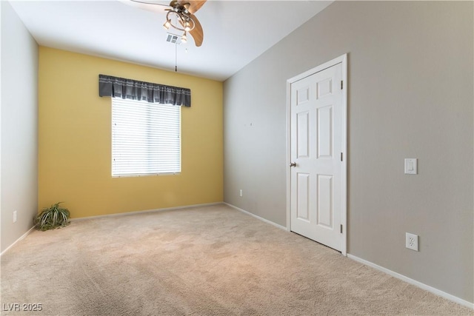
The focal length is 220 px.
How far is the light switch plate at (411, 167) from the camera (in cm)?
187.3
